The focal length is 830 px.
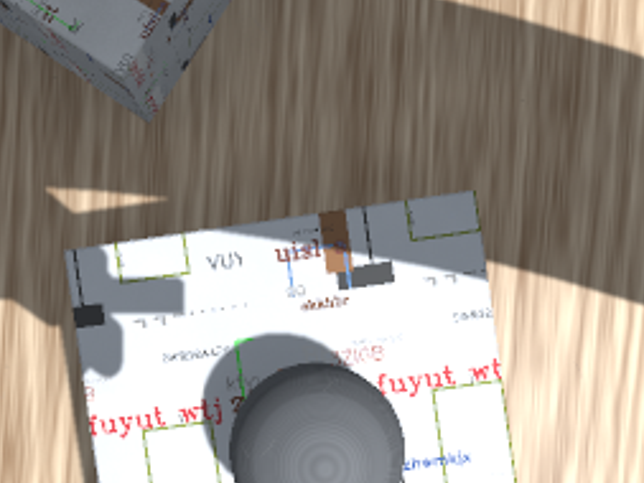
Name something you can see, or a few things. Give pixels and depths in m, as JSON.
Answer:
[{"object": "ball", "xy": [316, 451], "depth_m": 0.237}, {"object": "box", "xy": [268, 313], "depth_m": 0.293}]

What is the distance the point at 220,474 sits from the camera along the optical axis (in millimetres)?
288

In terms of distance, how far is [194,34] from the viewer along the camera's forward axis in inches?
13.20

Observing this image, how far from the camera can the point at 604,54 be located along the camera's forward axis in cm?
37.4

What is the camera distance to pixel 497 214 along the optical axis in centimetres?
36.6

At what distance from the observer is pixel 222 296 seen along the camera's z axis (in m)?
0.29

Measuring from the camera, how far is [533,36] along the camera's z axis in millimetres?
372

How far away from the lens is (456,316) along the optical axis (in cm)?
29.9

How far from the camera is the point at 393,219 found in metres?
0.30

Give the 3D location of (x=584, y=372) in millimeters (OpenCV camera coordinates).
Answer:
(111, 57, 366)
